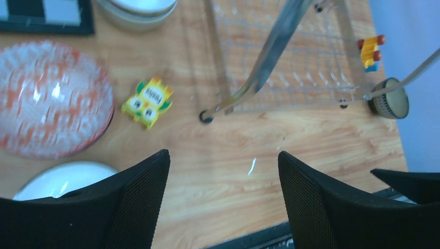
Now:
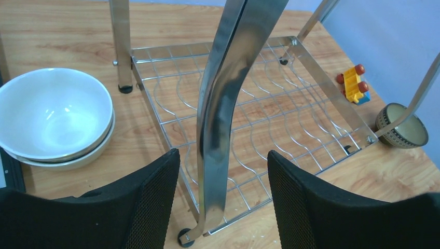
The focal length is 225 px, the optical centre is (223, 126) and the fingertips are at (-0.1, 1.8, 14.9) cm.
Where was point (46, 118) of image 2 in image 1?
out of view
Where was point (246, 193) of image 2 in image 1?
[262, 103]
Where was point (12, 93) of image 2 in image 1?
out of view
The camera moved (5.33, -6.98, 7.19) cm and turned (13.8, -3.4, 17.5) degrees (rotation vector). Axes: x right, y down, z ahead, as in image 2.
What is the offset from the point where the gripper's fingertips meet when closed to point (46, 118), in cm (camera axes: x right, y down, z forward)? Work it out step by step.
In image 1: out of view, so can't triangulate
Depth by eye ≈ 27.4 cm
Right of the camera ≈ -21.9 cm
Down from the camera ≈ -1.1 cm
From the fingertips = (right, down, depth) - fingertips = (-21.9, -1.1, 27.4) - (-0.1, 1.8, 14.9) = (-21.8, -2.9, 12.5) cm
Would closing now pinch that exact spot? no
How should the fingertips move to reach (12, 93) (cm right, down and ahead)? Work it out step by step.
In image 1: out of view, so can't triangulate
Depth by eye ≈ 24.3 cm
Right of the camera ≈ -23.2 cm
Down from the camera ≈ -3.7 cm
From the fingertips = (right, down, depth) - fingertips = (-23.2, -3.7, 24.3) - (-0.1, 1.8, 14.9) = (-23.1, -5.5, 9.4) cm
Would closing now pinch that exact spot? no
